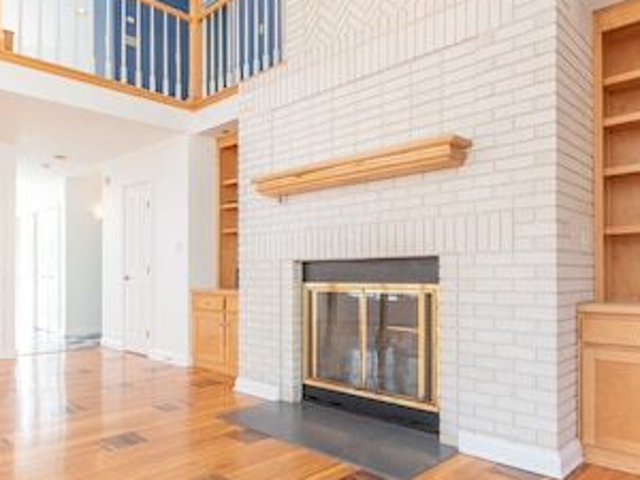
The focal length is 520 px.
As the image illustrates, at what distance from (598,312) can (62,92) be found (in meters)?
4.31

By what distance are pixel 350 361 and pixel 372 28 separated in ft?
6.96

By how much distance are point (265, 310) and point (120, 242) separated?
3.06 m

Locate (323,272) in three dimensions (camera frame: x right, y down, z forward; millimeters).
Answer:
(23, 237, 3623)

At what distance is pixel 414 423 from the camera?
3.00 metres

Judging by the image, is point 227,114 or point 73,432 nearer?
point 73,432

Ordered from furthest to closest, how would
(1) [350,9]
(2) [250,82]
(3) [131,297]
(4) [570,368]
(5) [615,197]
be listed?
(3) [131,297] > (2) [250,82] > (1) [350,9] > (5) [615,197] > (4) [570,368]

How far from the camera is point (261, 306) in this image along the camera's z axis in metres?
3.96

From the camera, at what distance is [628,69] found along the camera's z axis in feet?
9.75

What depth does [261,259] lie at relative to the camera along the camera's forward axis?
3.98m

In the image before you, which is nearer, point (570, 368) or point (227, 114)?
point (570, 368)

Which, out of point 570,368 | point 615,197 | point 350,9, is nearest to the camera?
point 570,368

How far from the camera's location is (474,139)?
9.02 ft

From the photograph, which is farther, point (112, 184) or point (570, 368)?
point (112, 184)

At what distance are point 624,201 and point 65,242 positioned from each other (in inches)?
289

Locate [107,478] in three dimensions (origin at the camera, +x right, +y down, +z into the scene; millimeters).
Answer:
(-958, 1086, 2288)

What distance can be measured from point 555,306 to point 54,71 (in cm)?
420

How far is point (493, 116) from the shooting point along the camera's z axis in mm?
2682

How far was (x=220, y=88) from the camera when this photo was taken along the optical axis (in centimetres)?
533

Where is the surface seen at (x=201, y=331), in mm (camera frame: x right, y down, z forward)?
(-1160, 918, 5056)

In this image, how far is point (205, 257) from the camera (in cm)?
535

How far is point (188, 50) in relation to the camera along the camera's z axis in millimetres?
5750

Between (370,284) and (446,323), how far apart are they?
646 millimetres
